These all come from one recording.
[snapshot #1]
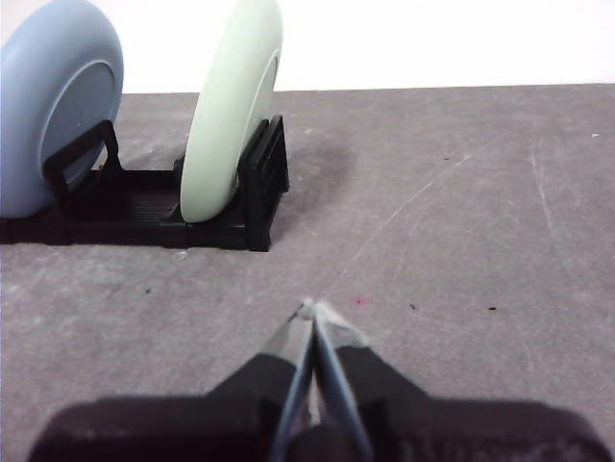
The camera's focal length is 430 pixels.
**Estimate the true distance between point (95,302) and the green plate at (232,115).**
Best guess: 17.2 cm.

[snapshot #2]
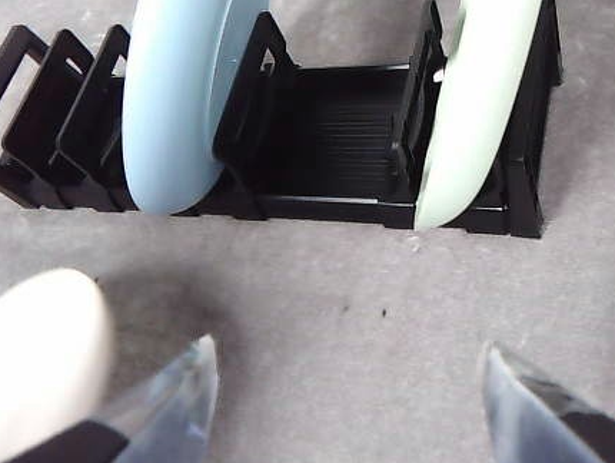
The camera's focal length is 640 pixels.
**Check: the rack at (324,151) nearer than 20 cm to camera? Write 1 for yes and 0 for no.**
0

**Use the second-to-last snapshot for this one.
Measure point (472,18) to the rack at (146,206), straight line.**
About 54.8 cm.

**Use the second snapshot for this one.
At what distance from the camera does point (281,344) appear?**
About 38.4 cm.

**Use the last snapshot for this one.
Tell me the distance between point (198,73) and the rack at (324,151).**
Roughly 14.1 cm in a straight line.

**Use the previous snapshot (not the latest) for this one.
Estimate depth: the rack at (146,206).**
About 42.8 cm.

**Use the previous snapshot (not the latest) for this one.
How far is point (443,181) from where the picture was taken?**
It's about 44.6 cm away.

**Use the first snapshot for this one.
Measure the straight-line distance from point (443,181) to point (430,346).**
Roughly 22.2 cm in a straight line.

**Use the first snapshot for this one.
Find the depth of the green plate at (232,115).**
That's 28.0 cm.

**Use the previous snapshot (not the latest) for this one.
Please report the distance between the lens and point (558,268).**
Looks like 32.5 cm.

